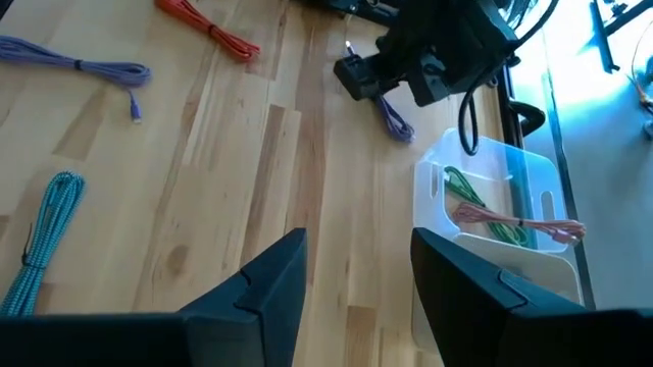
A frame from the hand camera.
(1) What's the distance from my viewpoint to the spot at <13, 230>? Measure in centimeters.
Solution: Around 31.6 cm
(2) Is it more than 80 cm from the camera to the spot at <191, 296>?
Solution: No
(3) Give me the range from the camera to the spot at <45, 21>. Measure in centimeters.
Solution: Around 39.5 cm
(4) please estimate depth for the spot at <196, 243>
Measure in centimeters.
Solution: Around 36.5 cm
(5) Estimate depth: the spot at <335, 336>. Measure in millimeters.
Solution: Around 379 mm
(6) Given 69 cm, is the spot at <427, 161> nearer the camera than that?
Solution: Yes
